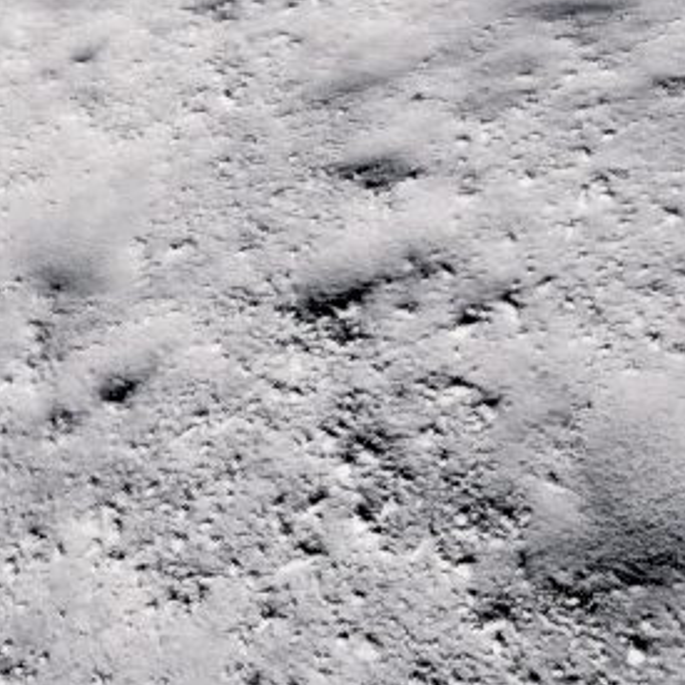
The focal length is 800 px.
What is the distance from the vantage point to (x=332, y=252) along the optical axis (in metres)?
4.81

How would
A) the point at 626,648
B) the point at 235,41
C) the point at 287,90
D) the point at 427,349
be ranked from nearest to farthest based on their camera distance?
1. the point at 626,648
2. the point at 427,349
3. the point at 287,90
4. the point at 235,41

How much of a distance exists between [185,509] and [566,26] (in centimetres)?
394

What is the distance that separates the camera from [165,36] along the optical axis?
7293 mm

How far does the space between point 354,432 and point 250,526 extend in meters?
0.63

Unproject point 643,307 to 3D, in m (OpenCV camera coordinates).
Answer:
(1.42, -0.18, 3.63)

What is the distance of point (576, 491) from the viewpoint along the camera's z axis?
3262 millimetres

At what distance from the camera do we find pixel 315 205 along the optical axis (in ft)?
16.9

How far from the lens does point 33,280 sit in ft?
19.8

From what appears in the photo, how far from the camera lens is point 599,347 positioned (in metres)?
3.62

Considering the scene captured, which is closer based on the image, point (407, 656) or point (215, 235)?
point (407, 656)

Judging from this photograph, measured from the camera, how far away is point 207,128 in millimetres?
6406

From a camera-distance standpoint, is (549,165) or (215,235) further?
(215,235)

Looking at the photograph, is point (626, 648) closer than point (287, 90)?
Yes

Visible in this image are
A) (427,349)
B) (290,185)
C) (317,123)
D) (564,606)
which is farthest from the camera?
(317,123)

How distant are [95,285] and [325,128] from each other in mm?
1920

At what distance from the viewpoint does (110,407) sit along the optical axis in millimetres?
4856

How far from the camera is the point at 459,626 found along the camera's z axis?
3175 millimetres

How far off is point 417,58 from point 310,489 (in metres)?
3.45

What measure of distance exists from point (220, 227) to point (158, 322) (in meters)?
0.78

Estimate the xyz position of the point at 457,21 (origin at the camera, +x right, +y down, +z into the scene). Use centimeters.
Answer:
(90, -253, 586)

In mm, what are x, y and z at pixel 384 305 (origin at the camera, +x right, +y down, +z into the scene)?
(245, -233, 4370)

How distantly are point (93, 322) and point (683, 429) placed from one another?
3.76 m
